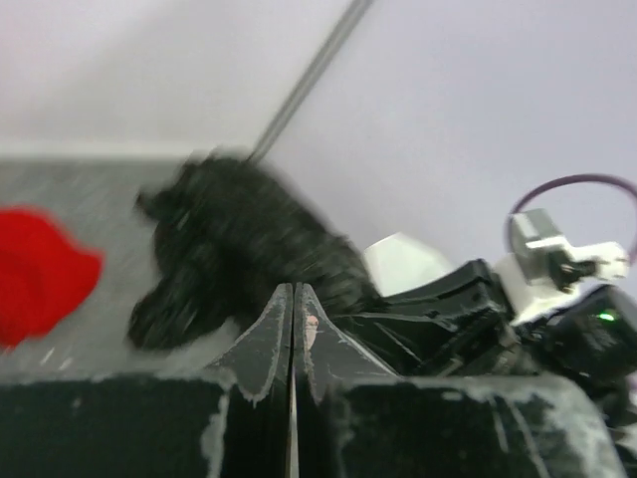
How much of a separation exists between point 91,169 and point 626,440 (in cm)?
83.6

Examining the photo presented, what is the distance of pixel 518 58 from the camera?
73.8 cm

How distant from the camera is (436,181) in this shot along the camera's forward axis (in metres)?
0.850

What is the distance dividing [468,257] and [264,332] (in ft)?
2.593

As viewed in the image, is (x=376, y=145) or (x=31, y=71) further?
(x=376, y=145)

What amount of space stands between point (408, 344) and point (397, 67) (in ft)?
2.269

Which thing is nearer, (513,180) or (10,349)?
(10,349)

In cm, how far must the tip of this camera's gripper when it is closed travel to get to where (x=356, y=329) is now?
18.7

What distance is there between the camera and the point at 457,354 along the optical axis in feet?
1.028

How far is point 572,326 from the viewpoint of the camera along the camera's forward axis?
312mm

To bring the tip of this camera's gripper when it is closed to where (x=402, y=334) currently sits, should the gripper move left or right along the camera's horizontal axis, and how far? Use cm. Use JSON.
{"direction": "right", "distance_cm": 7.1}

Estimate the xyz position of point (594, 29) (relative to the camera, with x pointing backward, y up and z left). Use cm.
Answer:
(-67.0, 32.0, -42.1)

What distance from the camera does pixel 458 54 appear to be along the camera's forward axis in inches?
31.24

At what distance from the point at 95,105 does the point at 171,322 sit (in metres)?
0.553

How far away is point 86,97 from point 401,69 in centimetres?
58.4

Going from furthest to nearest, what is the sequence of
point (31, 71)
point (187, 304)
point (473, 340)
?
point (31, 71) → point (187, 304) → point (473, 340)

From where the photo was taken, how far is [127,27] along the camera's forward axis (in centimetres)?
64.9

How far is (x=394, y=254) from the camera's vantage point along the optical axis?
641 millimetres

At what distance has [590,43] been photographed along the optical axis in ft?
2.218

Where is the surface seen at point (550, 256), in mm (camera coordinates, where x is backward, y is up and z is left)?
(-281, -11, -149)

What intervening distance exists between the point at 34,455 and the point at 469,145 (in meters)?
0.851

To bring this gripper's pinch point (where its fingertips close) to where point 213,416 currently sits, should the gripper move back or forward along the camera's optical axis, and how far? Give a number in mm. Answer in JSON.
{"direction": "back", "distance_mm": 117}

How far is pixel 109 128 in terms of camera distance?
0.779 metres

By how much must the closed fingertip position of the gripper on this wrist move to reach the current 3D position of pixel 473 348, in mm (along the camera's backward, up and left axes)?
(-163, -59, -119)

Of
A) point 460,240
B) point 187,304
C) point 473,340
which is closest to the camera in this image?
point 473,340

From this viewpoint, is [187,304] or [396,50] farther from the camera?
[396,50]

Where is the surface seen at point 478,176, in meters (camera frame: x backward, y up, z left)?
(-0.802, 0.114, -0.292)
